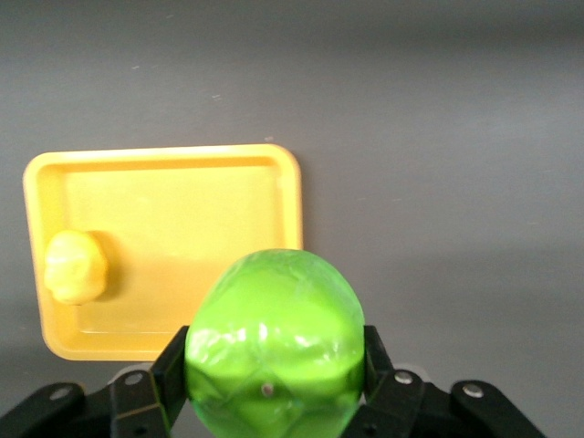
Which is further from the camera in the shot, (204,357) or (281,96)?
(281,96)

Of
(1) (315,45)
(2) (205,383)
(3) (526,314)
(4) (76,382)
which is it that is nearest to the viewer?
(2) (205,383)

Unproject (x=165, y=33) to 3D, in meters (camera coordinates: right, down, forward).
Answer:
(-0.153, -0.222, 0.415)

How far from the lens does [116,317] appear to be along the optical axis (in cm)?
46.4

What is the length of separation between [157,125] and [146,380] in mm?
376

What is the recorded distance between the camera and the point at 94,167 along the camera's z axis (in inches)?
17.00

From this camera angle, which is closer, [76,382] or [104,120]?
[104,120]

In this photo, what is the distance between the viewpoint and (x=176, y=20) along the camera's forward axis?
413 mm

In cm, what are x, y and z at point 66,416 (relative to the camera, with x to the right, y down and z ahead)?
(-6.6, 5.7, 10.2)

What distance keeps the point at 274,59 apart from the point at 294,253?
326 millimetres

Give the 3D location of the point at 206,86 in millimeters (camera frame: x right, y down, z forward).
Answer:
(-105, -160, 420)

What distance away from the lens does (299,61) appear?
41.2 cm

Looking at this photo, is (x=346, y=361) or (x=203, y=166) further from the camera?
(x=203, y=166)

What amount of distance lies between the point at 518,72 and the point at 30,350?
71.3cm

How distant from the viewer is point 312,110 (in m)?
0.418

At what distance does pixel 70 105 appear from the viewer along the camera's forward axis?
0.432 metres

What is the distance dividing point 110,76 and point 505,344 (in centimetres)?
59.3

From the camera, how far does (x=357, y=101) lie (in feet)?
1.360

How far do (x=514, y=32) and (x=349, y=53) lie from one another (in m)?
0.186

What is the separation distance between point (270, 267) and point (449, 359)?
0.405m

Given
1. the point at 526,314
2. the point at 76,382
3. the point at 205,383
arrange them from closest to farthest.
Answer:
the point at 205,383, the point at 526,314, the point at 76,382

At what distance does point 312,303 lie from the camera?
0.423 ft

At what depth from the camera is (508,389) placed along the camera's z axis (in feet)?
1.485
